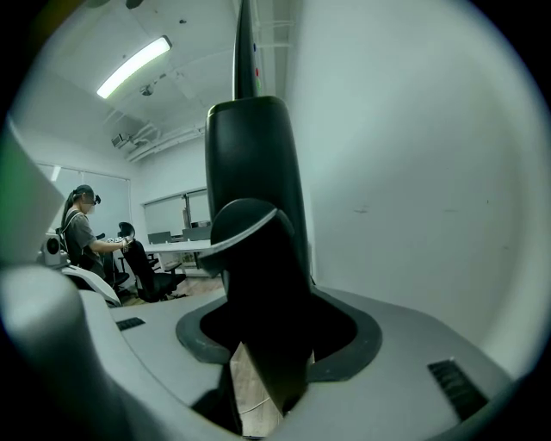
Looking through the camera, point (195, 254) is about 8.6 feet away.
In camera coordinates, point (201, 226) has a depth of 7.6 feet.
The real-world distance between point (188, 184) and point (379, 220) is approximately 9.9 feet.
